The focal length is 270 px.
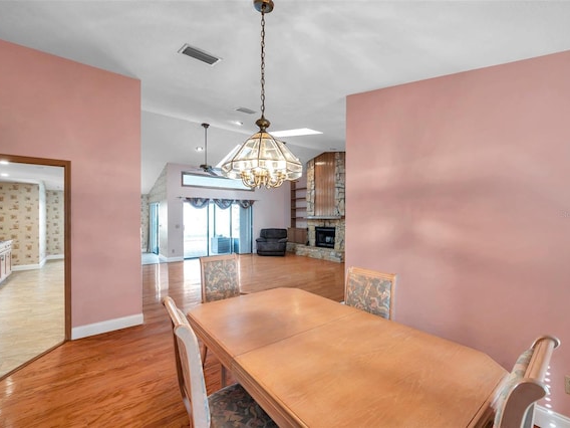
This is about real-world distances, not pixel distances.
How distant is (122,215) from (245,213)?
22.5 ft

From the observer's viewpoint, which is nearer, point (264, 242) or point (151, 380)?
point (151, 380)

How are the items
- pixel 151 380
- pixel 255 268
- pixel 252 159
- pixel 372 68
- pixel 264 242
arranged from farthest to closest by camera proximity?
pixel 264 242 → pixel 255 268 → pixel 372 68 → pixel 151 380 → pixel 252 159

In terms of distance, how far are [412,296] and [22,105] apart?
14.7 feet

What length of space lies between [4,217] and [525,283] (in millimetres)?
9396

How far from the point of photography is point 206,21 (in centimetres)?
216

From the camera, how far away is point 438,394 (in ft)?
3.52

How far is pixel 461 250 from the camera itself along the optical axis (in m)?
2.56

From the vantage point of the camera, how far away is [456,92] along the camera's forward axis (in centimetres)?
260

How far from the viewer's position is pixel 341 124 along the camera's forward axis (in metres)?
4.87

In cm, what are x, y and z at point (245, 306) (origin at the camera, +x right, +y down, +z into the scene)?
(-30, 70, 200)

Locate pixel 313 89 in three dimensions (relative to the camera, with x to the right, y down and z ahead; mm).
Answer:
(354, -1566, 3390)

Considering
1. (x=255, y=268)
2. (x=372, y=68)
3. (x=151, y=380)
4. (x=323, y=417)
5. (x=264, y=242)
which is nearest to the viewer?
(x=323, y=417)

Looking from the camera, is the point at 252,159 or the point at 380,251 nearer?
the point at 252,159

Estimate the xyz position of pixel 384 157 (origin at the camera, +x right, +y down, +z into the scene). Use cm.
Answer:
(113, -65, 309)

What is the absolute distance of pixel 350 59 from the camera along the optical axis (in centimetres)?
264

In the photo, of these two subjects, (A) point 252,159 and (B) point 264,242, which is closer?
(A) point 252,159

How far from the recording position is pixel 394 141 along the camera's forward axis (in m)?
3.01

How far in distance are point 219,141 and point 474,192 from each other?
20.3ft

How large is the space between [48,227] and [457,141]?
10251 mm

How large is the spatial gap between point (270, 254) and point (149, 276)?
13.6 ft

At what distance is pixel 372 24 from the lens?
2.12 metres

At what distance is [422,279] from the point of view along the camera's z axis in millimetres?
2818
